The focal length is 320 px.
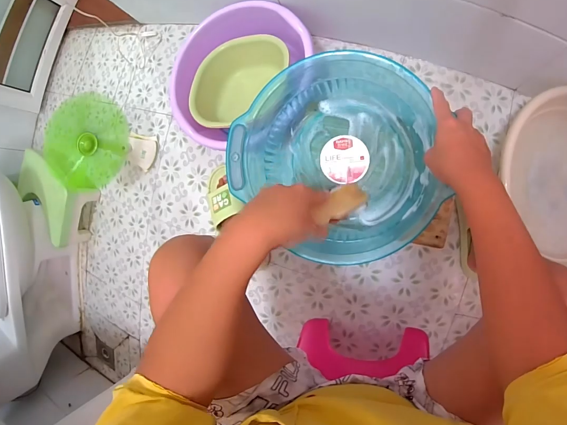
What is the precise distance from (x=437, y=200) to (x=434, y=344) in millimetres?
548

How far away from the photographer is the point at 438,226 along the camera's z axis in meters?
0.477

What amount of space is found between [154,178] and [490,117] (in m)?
0.964

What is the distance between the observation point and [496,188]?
0.841 feet

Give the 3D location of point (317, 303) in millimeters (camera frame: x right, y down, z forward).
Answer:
(82, 235, 809)

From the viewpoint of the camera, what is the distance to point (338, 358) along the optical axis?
2.053ft

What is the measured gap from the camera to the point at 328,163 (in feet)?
1.698

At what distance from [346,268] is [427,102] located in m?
0.500

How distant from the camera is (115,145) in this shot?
83.7 centimetres

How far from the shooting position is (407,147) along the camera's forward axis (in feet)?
1.581

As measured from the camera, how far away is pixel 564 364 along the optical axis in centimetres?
16.4

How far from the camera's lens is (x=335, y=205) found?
0.425m

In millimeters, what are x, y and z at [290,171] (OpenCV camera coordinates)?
(11, -68, 530)

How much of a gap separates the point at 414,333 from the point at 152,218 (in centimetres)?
81.9

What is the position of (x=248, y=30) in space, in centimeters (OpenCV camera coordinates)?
(-10.5, -42.5, 67.9)

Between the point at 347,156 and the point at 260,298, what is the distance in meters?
0.490

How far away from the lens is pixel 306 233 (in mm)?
315

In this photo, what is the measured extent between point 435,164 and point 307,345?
0.540 m
